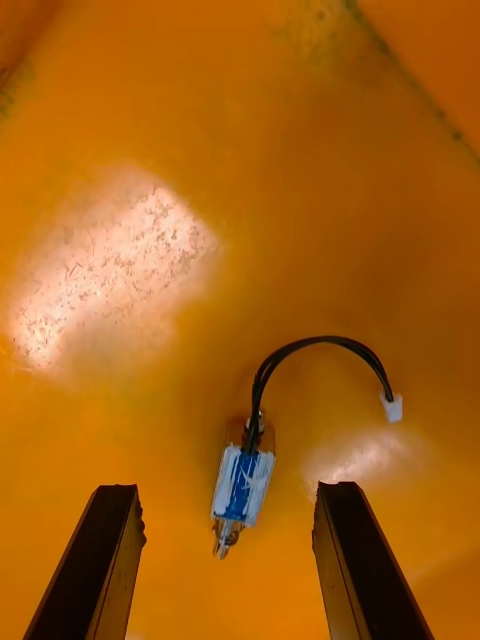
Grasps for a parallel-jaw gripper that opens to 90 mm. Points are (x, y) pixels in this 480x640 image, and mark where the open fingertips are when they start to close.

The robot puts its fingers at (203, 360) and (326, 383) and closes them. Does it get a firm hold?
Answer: No

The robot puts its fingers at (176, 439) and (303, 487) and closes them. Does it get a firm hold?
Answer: Yes

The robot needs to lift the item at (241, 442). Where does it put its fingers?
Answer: [[183, 458], [296, 480]]

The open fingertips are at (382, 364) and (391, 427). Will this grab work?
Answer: No

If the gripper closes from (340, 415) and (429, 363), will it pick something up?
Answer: Yes

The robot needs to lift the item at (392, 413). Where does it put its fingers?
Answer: [[343, 404], [417, 365]]

